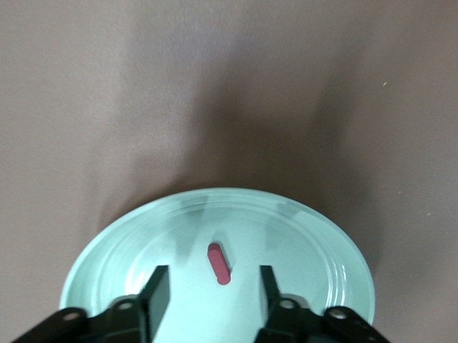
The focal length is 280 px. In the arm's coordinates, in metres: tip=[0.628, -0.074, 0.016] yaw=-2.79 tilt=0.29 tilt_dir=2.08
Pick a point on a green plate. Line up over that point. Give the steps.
Green plate: at (314, 242)
Where the gripper would land: (213, 267)
Error right in the picture ≈ 0.064 m
Error up in the picture ≈ 0.014 m
Picture right, in the arm's axes = (cos(yaw), sin(yaw)) = (cos(-2.79), sin(-2.79)) = (-0.939, -0.344)
Picture up, in the arm's axes = (-sin(yaw), cos(yaw)) = (0.344, -0.939)
Move = error right × picture right + error up × picture up = 0.064 × (-0.939, -0.344) + 0.014 × (0.344, -0.939) = (-0.055, -0.035) m
Target = tip + move = (0.628, -0.074) + (-0.055, -0.035) = (0.573, -0.109) m
Distance to move = √((-0.055)² + (-0.035)²) = 0.065 m
Already lined up (within 0.02 m)? 0.065 ≥ 0.02, so no
